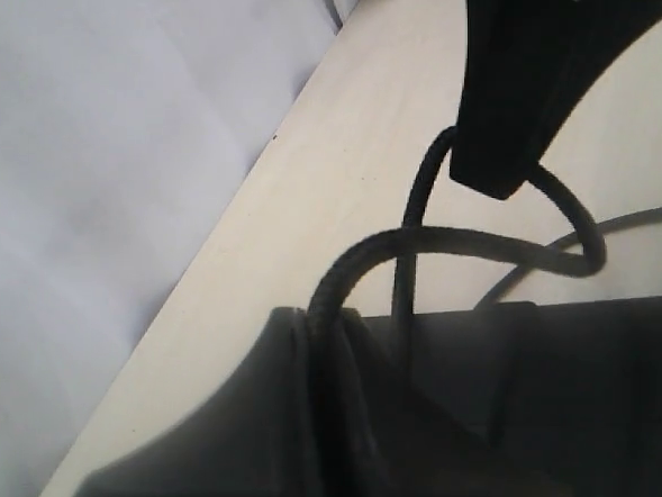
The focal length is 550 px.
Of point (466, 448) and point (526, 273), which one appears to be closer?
point (466, 448)

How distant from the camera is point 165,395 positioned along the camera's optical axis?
17.66 inches

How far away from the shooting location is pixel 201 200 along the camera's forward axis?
1.952 ft

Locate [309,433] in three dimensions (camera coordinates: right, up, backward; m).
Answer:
(-0.003, -0.023, -0.069)

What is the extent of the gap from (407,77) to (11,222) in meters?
0.433

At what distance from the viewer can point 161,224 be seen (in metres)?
0.548

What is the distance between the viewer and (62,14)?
46.3 centimetres

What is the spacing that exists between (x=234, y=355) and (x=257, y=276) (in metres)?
0.085

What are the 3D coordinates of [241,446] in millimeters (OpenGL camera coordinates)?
(-10, -23, -65)

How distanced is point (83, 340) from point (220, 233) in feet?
0.566

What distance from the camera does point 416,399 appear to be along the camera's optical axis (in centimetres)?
8.1

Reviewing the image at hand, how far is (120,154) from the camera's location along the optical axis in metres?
0.510

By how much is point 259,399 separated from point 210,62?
592 mm

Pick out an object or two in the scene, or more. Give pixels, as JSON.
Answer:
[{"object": "cord", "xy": [472, 243]}]

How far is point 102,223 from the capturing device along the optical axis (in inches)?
19.45

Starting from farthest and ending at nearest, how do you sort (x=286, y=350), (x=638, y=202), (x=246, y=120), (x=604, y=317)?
(x=246, y=120), (x=638, y=202), (x=604, y=317), (x=286, y=350)

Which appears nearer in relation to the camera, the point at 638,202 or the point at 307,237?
the point at 638,202

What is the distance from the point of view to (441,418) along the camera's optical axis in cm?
7.5
